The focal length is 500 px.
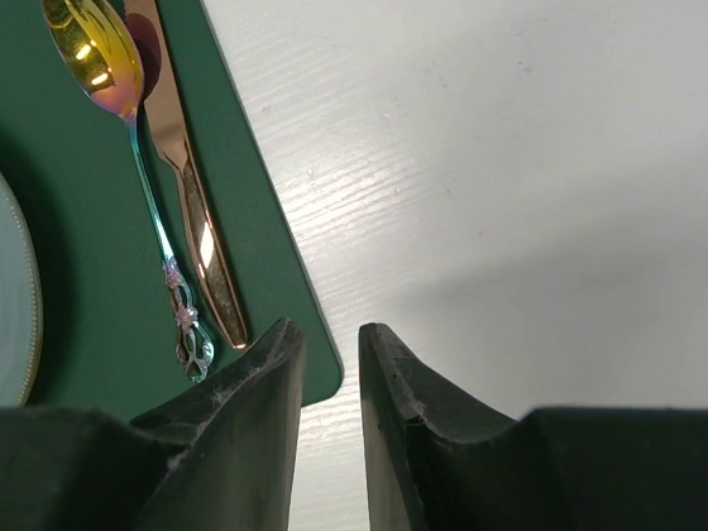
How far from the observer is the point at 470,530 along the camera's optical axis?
43 mm

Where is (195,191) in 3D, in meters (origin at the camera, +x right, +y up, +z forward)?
(-0.077, 0.036, 0.239)

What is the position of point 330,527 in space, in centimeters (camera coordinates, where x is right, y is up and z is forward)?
(-1.2, -13.3, 25.0)

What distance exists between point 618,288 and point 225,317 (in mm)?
179

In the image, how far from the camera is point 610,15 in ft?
0.68

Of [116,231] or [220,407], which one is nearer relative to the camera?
[220,407]

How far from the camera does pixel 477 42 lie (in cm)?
21.6

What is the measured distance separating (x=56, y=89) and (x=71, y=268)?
95 mm

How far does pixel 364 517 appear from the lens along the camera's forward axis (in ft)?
0.81

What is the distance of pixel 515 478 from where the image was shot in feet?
0.11

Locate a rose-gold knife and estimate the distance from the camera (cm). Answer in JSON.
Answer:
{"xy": [182, 183], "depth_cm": 24.0}

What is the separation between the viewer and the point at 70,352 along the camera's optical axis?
26.7 cm

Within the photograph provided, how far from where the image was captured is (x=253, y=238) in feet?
0.79

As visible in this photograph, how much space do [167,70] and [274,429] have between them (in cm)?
20.7

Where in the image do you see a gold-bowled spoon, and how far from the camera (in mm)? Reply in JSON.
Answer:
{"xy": [96, 37], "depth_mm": 217}

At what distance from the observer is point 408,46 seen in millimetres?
221

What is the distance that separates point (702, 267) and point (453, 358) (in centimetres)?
10.9

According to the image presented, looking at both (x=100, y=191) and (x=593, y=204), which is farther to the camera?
(x=100, y=191)

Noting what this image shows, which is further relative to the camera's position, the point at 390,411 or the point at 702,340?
the point at 702,340
